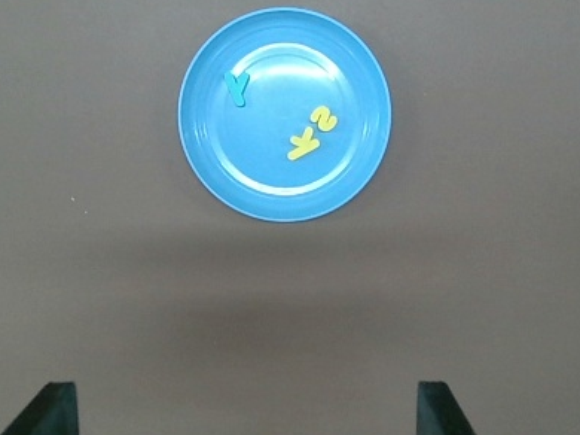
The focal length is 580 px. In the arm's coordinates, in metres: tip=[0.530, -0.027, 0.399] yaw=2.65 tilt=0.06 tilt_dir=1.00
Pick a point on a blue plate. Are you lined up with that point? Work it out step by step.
Blue plate: at (252, 186)
Spot straight below the gripper: (277, 180)
Error right in the picture: about -0.024 m
Error up in the picture: about -0.006 m
Picture right, in the arm's axes = (cos(yaw), sin(yaw)) = (cos(2.65), sin(2.65)) = (-0.882, 0.472)
Picture up, in the arm's axes = (-sin(yaw), cos(yaw)) = (-0.472, -0.882)
Move = error right * picture right + error up * picture up = -0.024 * (-0.882, 0.472) + (-0.006) * (-0.472, -0.882) = (0.024, -0.006) m
Goal = tip + move = (0.530, -0.027) + (0.024, -0.006) = (0.554, -0.033) m
Length of the move = sqrt(0.024^2 + (-0.006)^2) = 0.025 m
Lined up (within 0.02 m)? 0.025 >= 0.02, so no
